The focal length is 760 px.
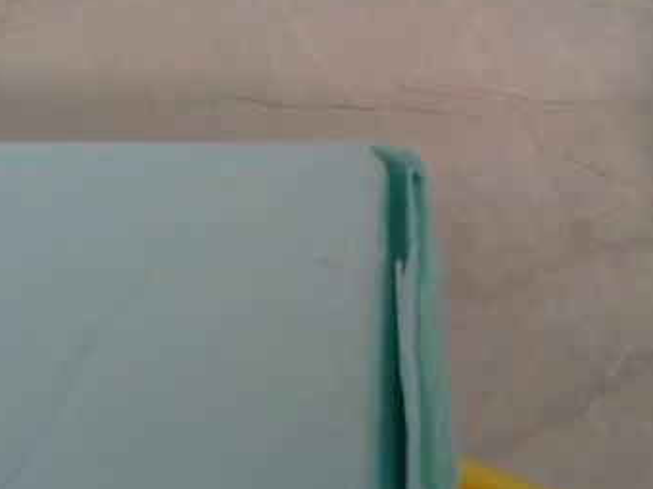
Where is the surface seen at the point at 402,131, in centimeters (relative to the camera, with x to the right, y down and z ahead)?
(2.0, -2.9, 19.4)

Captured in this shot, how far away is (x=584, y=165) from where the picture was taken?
7.42 inches

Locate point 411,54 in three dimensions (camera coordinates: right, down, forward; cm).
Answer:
(2.4, -5.2, 20.4)

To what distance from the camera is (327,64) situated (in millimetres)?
203

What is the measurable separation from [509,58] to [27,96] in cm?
13.0

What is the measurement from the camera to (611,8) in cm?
20.7

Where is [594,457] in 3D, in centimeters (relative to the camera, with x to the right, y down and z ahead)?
(5.8, 4.6, 16.2)

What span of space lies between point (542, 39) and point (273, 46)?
0.245 feet

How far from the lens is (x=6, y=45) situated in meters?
0.210

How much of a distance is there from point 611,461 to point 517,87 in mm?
97

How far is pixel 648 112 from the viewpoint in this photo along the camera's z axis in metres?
0.194

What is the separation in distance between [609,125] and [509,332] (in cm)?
6.4

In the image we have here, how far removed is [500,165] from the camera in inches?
7.46

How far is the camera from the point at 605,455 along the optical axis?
162 millimetres

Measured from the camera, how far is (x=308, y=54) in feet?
0.673

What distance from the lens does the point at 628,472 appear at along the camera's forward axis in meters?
0.160

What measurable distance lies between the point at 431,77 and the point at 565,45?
4.0cm

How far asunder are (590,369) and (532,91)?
75 mm
